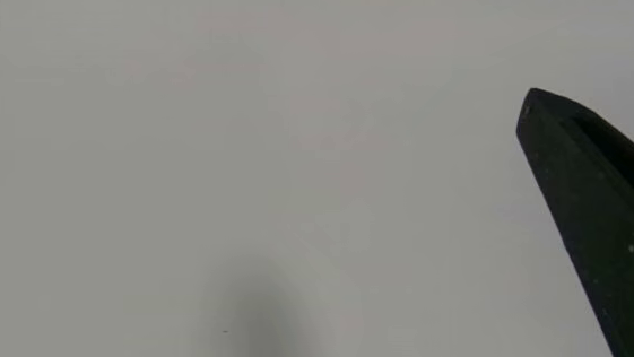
Prompt: Give me the depth of the spot at column 340, row 277. Measure in cm. Tell me briefly.
Response: The spot at column 340, row 277 sits 21.0cm from the camera.

Prompt: Need the closer of the spot at column 317, row 76 and the spot at column 578, row 124 to the camera. Answer in a sentence.
Response: Weighing the spot at column 317, row 76 against the spot at column 578, row 124 for camera distance, the nearer is the spot at column 578, row 124.

Prompt: i need the depth for the spot at column 61, row 55
Measure in cm. Use a full sentence.
Response: The distance between the camera and the spot at column 61, row 55 comes out to 26.1cm.

Prompt: i need the depth for the spot at column 161, row 125
Measure in cm. Answer in a sentence.
Response: The spot at column 161, row 125 is at a depth of 24.2cm.

Prompt: When you look at this photo, can you tell me which of the two, the spot at column 202, row 73 or the spot at column 220, row 270, is positioned farther away from the camera that took it? Answer in a sentence.
Response: For the spot at column 202, row 73 versus the spot at column 220, row 270, the deeper object is the spot at column 202, row 73.

Prompt: Tell me how far it is between the spot at column 317, row 76 and the spot at column 578, row 124. Measure in cm. Answer in a sentence.
Response: distance from the spot at column 317, row 76 to the spot at column 578, row 124 is roughly 15.6cm

